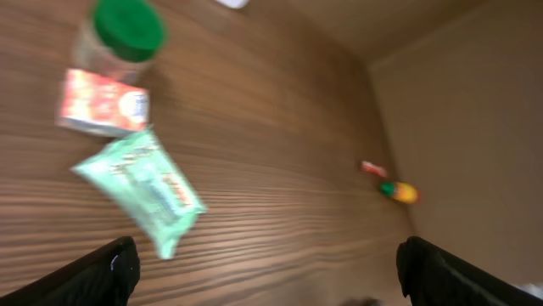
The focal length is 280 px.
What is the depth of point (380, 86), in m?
1.022
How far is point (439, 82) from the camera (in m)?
0.885
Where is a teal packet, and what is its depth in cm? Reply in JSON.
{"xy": [132, 171], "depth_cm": 27.4}
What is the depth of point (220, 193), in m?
0.377
